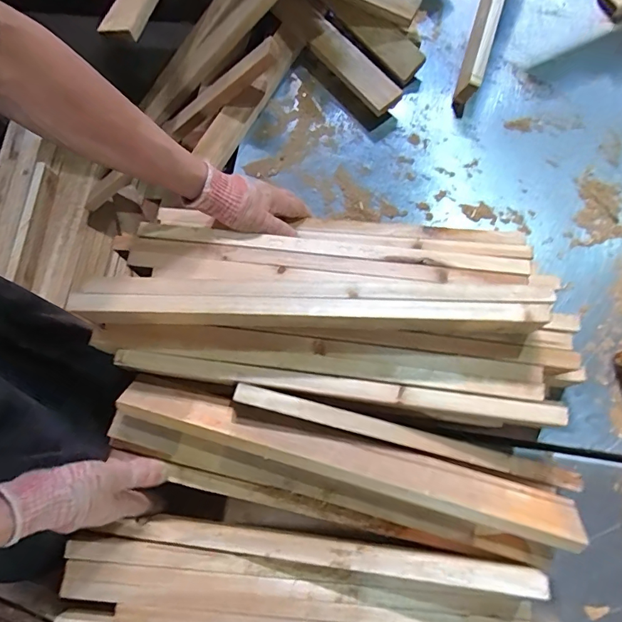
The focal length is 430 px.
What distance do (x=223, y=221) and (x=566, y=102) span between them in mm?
593

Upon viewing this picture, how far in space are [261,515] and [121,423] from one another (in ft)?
0.659

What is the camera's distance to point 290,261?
0.513m

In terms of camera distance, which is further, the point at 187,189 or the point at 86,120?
the point at 187,189

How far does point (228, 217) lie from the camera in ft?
1.680

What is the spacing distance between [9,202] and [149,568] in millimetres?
744

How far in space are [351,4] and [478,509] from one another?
0.751 meters

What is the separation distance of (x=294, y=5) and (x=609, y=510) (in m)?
0.872

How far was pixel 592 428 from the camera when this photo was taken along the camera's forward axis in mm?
548

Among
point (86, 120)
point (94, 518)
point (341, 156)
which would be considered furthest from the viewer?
point (341, 156)

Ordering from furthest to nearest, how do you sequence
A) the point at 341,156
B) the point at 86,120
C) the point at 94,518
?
the point at 341,156 → the point at 94,518 → the point at 86,120

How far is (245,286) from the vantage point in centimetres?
45.3

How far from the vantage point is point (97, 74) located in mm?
409

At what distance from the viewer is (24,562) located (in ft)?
2.007

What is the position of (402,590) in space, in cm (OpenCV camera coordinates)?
(9.7, 29.6, 45.9)

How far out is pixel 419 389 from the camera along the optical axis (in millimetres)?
465

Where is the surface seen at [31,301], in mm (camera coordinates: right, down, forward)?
(-395, -13, 604)

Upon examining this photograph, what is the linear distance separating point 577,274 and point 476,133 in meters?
0.265

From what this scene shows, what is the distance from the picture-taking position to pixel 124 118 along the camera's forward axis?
426mm

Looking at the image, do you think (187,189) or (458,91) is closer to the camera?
(187,189)

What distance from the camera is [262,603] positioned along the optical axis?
0.458 m

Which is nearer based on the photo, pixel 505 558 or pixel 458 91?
pixel 505 558

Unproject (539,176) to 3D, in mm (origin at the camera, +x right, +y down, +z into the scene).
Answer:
(347, -204, 657)
